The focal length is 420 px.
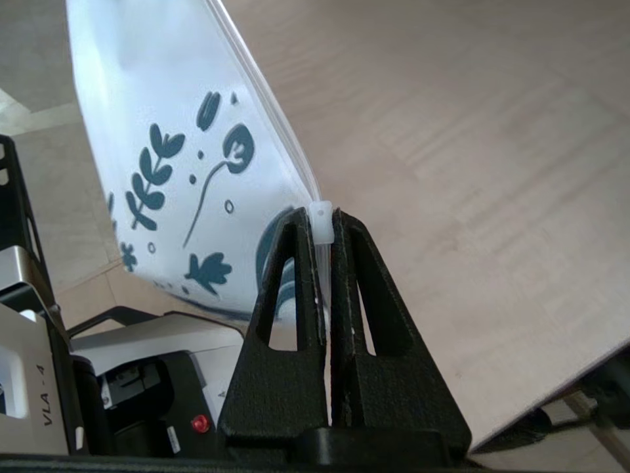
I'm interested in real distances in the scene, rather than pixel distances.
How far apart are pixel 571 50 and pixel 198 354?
2.248 ft

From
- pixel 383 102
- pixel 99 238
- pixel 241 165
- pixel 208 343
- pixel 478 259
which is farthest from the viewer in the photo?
pixel 99 238

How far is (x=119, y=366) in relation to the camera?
76.2cm

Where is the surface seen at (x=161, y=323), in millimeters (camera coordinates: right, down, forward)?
(-294, 167, 797)

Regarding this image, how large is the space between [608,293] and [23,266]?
0.522m

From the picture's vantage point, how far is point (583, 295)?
0.219 meters

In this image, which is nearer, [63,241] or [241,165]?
[241,165]

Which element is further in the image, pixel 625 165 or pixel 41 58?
pixel 41 58

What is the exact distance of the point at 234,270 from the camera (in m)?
0.172

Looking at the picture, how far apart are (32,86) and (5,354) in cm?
175.6

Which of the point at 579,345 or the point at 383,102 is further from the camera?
the point at 383,102

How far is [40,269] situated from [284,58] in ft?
1.237

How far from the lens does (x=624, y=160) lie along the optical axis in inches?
10.09

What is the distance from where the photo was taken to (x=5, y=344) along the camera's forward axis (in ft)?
1.137

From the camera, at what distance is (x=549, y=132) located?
0.273 m

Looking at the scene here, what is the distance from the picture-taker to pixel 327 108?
30.3cm

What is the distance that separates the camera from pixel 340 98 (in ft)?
1.005

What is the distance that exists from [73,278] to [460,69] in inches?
47.13

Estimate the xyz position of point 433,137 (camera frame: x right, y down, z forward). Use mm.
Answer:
(77, -65, 281)

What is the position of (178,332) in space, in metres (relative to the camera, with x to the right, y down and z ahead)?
(-0.255, 0.178, 0.776)

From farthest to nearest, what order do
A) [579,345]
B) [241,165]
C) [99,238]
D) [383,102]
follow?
[99,238], [383,102], [579,345], [241,165]

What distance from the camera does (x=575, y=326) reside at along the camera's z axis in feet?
0.694

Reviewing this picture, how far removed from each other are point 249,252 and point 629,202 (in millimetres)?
214
